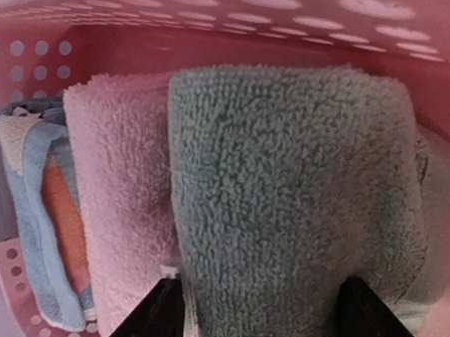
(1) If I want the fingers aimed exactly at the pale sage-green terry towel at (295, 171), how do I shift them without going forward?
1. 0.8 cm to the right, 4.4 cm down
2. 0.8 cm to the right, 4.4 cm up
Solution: 2
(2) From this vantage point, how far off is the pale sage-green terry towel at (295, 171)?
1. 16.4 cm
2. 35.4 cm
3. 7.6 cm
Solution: 3
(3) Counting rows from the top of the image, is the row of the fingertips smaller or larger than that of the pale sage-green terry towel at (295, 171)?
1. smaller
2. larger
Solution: 2
